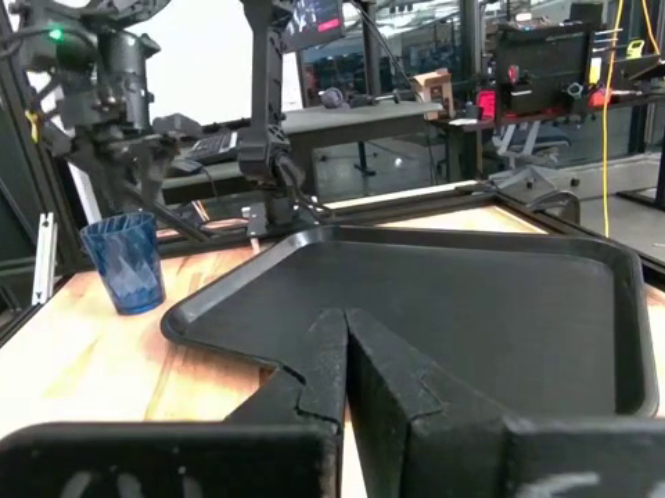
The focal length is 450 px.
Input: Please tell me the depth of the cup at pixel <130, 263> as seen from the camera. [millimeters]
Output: Around 532 millimeters
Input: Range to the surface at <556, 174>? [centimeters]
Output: Around 385.7 centimeters
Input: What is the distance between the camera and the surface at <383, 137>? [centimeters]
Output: Around 117.9 centimeters
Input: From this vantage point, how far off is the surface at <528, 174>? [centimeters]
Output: Around 373.4 centimeters
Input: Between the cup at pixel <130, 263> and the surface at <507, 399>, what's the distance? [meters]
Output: Around 0.430 meters
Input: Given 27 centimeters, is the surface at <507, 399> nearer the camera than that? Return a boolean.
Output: False
